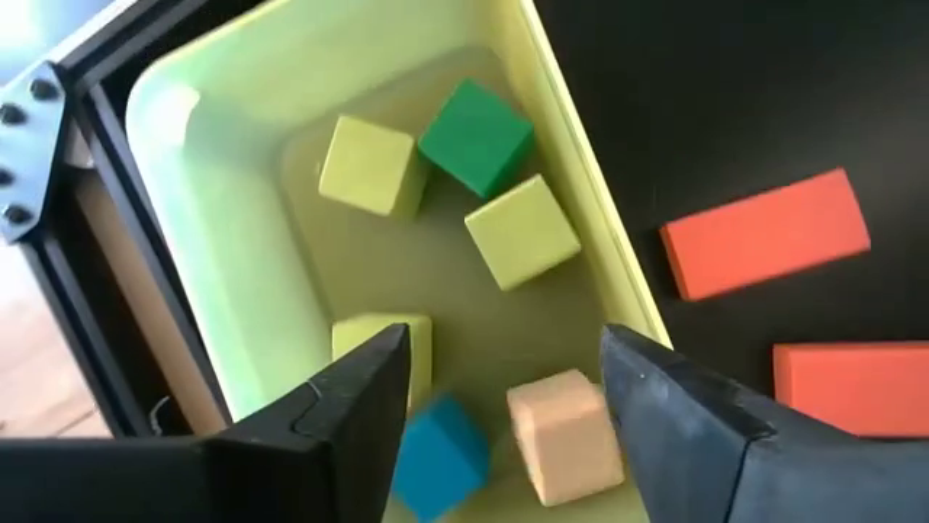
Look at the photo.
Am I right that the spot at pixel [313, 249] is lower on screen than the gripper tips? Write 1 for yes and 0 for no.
0

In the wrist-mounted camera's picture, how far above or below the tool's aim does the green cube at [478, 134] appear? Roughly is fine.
0.04 m up

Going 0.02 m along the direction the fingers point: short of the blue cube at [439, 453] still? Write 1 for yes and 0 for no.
1

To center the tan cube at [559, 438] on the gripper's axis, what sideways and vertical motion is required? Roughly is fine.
0.02 m right, then 0.04 m down

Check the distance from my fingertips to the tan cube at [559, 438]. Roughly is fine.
approximately 0.05 m

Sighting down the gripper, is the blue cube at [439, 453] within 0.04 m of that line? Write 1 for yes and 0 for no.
0

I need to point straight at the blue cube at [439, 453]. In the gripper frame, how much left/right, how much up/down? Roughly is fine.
0.02 m left, then 0.06 m down

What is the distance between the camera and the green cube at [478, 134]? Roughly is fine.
approximately 0.16 m

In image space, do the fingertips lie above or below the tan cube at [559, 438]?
above

